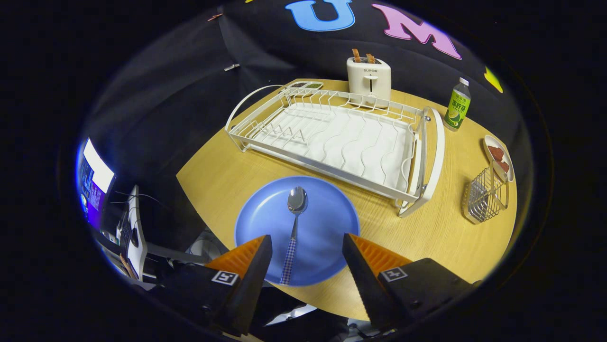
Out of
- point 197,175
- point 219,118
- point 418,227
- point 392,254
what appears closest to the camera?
point 392,254

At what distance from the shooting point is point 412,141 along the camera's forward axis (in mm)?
290

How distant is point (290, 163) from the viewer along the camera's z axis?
1.055 ft

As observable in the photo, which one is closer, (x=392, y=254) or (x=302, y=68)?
(x=392, y=254)

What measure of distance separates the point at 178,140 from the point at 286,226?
807 mm

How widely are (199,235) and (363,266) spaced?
1314 mm

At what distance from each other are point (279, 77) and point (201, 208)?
0.930 meters

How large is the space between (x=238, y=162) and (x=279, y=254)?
10.56 inches

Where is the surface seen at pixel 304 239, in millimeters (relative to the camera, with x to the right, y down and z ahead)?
(-5, 109, 222)

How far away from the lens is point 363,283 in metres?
0.074

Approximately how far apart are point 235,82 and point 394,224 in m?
1.039

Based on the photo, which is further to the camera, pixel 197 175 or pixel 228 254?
pixel 197 175

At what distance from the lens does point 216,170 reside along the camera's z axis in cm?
36.1

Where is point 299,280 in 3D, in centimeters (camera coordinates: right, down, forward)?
(-1.2, 16.9, 17.7)

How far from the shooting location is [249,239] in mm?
230

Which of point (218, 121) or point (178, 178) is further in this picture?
point (218, 121)

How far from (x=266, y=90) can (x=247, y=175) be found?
814 mm

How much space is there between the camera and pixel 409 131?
309 millimetres

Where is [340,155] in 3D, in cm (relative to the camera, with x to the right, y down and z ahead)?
(6.7, -5.1, 30.6)

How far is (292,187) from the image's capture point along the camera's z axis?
0.889 ft

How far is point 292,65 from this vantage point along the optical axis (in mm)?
665

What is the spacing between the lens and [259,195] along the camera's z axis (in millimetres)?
259

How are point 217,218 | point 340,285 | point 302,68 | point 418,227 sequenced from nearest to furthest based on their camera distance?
point 340,285 → point 418,227 → point 217,218 → point 302,68
